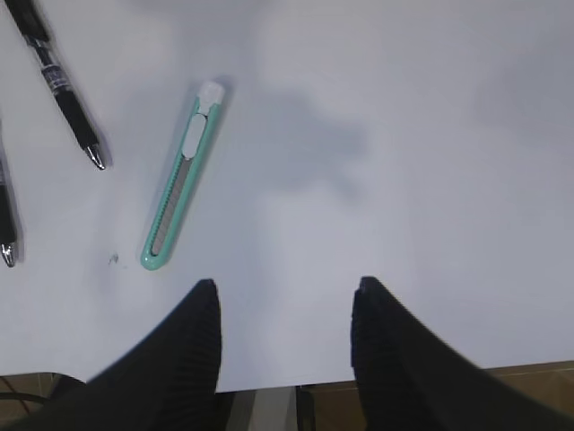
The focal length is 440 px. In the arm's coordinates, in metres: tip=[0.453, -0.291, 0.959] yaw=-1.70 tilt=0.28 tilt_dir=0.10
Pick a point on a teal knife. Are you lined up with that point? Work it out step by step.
Teal knife: at (181, 175)
Spot straight below the gripper: (297, 198)
Gap right in the image ≈ -0.075 m
Gap up in the image ≈ 0.016 m
Image right, in the arm's axes = (cos(yaw), sin(yaw)) = (cos(-1.70), sin(-1.70)) = (-0.129, -0.992)
Image up, in the arm's axes = (-sin(yaw), cos(yaw)) = (0.992, -0.129)
Move = gap right × image right + gap up × image up = -0.075 × (-0.129, -0.992) + 0.016 × (0.992, -0.129) = (0.026, 0.072) m
Target = tip + move = (0.453, -0.291) + (0.026, 0.072) = (0.479, -0.219) m
Length of the move = √(0.026² + 0.072²) = 0.077 m
Lined up (within 0.02 m)? 0.077 ≥ 0.02, so no
